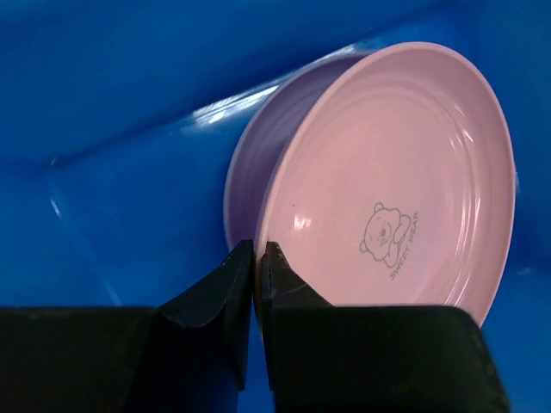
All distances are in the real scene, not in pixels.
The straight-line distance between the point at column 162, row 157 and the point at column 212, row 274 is 142 mm.
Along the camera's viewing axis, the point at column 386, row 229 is 198 mm out.
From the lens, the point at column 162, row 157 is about 220 mm away.
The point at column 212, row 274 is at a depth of 102 mm.
